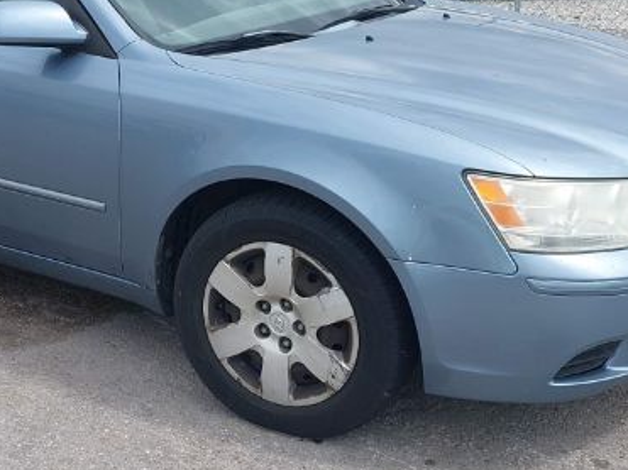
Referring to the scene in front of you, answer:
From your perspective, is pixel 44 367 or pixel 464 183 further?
pixel 44 367

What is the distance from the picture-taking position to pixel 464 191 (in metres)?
3.13

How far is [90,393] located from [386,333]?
104 cm

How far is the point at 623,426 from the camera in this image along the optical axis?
371cm

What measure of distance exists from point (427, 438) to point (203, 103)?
3.74 ft

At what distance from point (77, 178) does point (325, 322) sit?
36.7 inches

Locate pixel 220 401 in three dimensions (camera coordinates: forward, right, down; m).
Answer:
(3.67, -0.28, 0.49)

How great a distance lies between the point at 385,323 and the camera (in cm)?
325

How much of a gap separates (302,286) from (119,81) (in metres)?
0.83

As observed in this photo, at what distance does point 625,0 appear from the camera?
40.3 feet

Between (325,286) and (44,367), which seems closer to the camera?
(325,286)

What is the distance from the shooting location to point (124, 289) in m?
3.81

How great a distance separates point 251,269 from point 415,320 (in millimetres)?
499

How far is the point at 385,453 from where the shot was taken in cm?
349

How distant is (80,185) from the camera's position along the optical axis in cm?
373

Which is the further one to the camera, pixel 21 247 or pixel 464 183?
pixel 21 247

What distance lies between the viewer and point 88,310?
441 cm

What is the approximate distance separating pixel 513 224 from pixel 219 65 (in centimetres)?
99

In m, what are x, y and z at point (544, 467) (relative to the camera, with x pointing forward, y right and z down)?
(3.48, 0.62, 0.63)

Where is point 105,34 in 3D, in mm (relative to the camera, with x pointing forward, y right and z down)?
(3673, -627, -605)

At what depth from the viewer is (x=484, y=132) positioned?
323 cm
